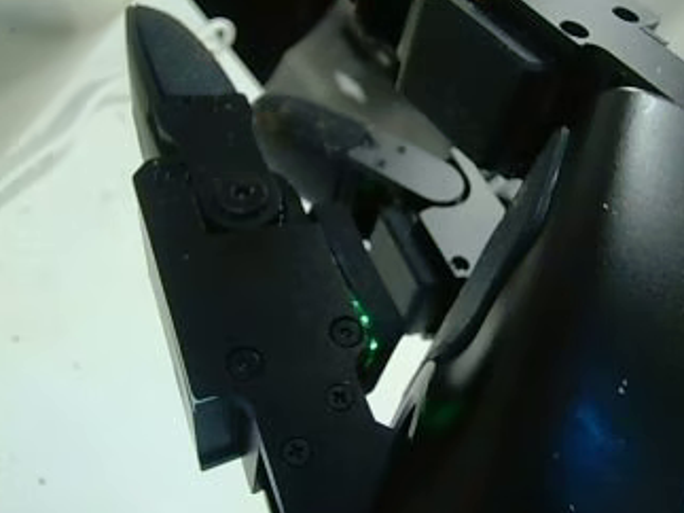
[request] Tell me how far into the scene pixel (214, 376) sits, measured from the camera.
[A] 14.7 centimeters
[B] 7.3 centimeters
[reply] [B]
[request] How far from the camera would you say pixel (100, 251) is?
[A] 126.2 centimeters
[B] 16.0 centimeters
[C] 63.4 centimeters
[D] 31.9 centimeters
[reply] [D]
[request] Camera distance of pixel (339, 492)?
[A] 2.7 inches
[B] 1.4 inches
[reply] [A]
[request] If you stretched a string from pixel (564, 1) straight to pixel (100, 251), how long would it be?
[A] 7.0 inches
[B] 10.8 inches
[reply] [B]
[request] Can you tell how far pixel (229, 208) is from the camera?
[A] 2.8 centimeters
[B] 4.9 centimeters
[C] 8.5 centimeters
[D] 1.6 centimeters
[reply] [C]
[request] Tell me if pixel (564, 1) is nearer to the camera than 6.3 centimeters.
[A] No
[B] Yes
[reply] [A]
